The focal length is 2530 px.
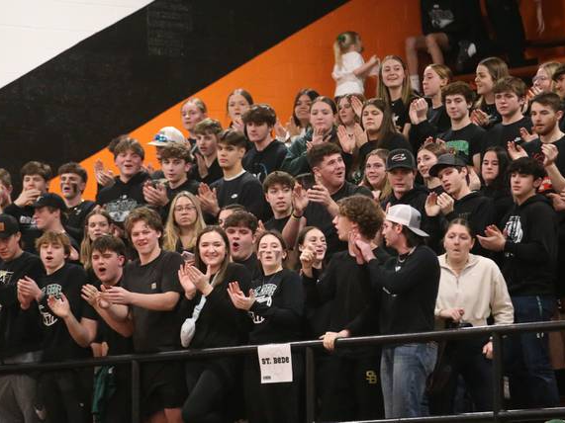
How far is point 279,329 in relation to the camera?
1374cm

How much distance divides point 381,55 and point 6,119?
524cm

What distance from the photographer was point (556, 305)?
578 inches

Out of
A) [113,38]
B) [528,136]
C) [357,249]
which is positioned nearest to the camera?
[357,249]

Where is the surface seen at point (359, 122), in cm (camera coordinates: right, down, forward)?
(56, -65, 1842)

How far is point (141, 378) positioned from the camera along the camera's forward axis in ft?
46.9

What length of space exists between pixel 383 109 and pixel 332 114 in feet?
4.07

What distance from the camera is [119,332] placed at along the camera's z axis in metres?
14.7

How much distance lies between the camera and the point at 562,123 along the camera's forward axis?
17642 millimetres

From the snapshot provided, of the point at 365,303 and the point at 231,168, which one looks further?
the point at 231,168

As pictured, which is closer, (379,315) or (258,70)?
(379,315)

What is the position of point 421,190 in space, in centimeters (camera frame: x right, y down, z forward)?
(83, -13, 1519)

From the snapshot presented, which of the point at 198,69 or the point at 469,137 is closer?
the point at 469,137

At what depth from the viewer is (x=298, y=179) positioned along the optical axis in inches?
649

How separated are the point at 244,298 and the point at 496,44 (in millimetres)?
11741

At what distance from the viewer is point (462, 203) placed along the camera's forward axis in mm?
15112

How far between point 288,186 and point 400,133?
73.5 inches

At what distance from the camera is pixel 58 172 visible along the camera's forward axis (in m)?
21.0

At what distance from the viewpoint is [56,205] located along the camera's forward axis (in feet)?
55.5

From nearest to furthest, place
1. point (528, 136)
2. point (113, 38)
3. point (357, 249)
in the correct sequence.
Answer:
point (357, 249) → point (528, 136) → point (113, 38)

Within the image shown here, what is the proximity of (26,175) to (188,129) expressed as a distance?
7.67ft

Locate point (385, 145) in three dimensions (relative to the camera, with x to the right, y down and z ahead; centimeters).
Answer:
(70, -45, 1714)

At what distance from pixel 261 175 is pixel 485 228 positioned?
3.77 meters
